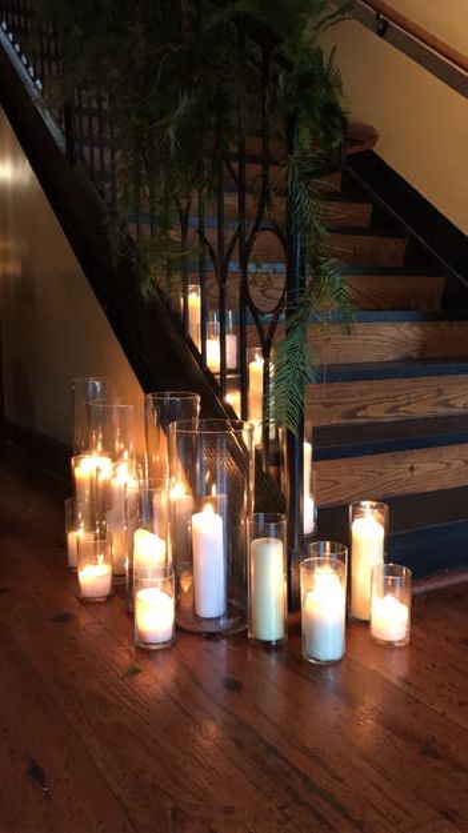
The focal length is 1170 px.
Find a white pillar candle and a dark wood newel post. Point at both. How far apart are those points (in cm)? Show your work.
White pillar candle: at (208, 564), depth ≈ 265.6 cm
Dark wood newel post: at (296, 435), depth ≈ 272.1 cm
Offset across the image ≈ 35.5 cm
Depth offset = 272.1 - 265.6 = 6.5 cm
Straight-line distance = √(offset across the image² + depth offset²) = √(35.5² + 6.5²) = 36.1 cm
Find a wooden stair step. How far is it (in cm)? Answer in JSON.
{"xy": [356, 280], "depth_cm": 401.8}
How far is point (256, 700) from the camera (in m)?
2.397
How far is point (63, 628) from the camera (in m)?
2.718
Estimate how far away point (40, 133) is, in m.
3.996
